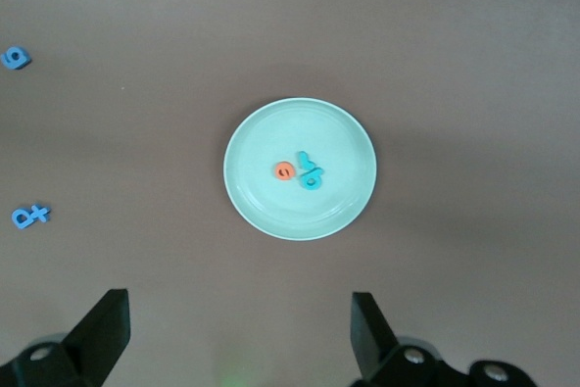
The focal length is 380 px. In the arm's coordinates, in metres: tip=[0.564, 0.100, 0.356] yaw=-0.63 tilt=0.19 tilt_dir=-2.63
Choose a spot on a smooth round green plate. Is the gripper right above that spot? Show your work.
Smooth round green plate: at (289, 126)
Going straight down, the gripper lands at: (279, 130)
Error right in the image ~ 0.013 m
Error up in the image ~ 0.004 m
Image right, in the arm's axes = (cos(yaw), sin(yaw)) = (cos(-0.63), sin(-0.63)) = (0.808, -0.589)
Image up, in the arm's axes = (-sin(yaw), cos(yaw)) = (0.589, 0.808)
Move = error right * image right + error up * image up = 0.013 * (0.808, -0.589) + 0.004 * (0.589, 0.808) = (0.013, -0.004) m
New position = tip + move = (0.564, 0.100) + (0.013, -0.004) = (0.577, 0.096) m
Distance to move = sqrt(0.013**2 + (-0.004)**2) = 0.014 m
Lined up (within 0.02 m)? 0.014 < 0.02, so yes
